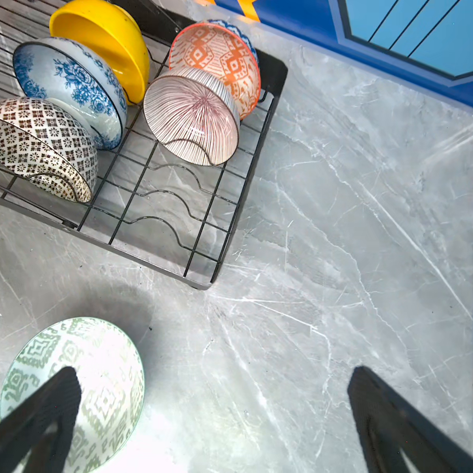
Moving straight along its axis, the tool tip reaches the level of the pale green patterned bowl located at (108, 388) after 11.8cm.
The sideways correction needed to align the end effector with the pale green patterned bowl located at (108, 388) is 11.3cm left.
